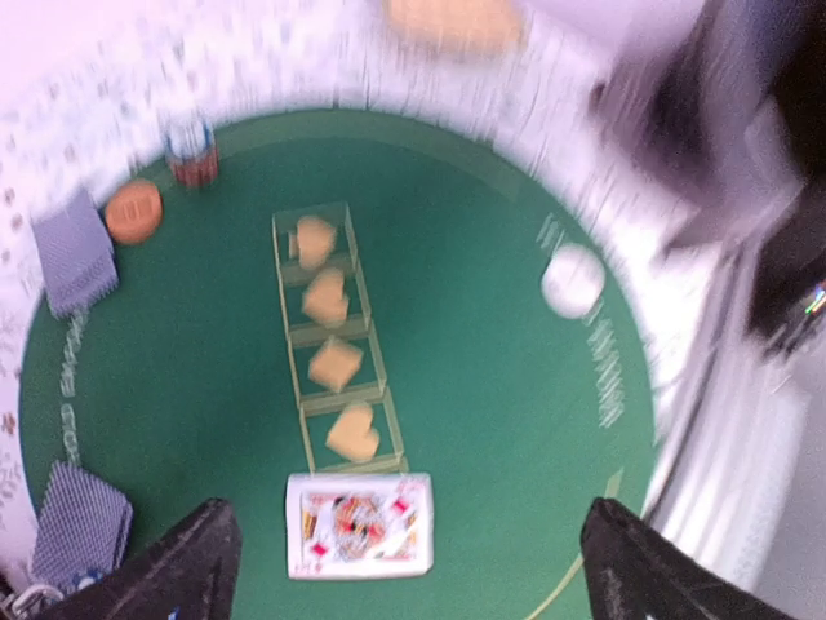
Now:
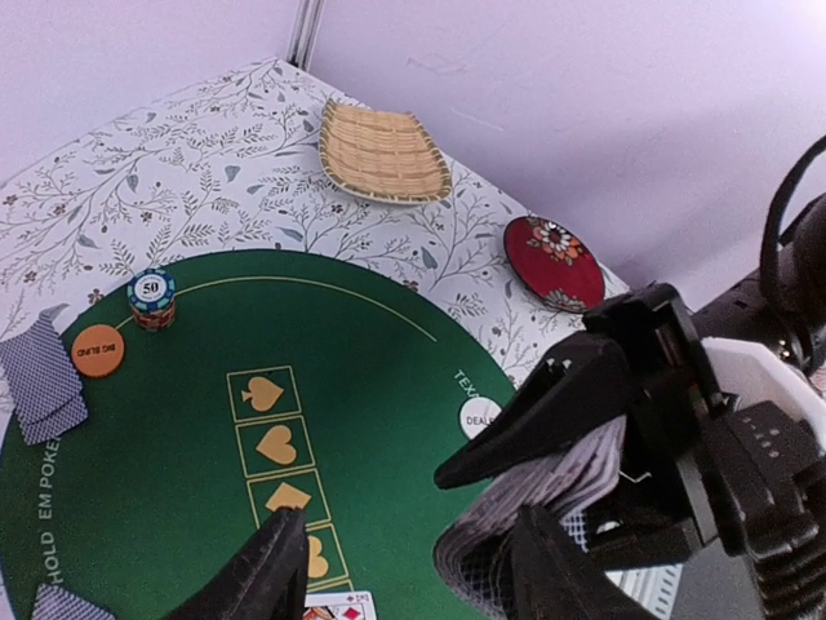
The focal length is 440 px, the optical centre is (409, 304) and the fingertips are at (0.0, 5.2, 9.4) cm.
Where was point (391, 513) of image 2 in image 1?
[458, 383]
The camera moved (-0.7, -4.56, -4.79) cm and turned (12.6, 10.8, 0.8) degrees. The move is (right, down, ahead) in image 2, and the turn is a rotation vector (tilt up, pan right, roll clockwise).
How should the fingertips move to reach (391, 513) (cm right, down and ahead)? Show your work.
Match in image 1: (458, 383)
Lens distortion: too large to triangulate
Depth by eye ≈ 31.8 cm
Right of the camera ≈ -1.4 cm
Down from the camera ≈ 16.3 cm
Offset = (right, down, depth) - fingertips = (-1.4, 16.3, 31.8) - (0.0, 5.2, 9.4) = (-1.4, 11.1, 22.4) cm
Is that point where the fingertips would close? no
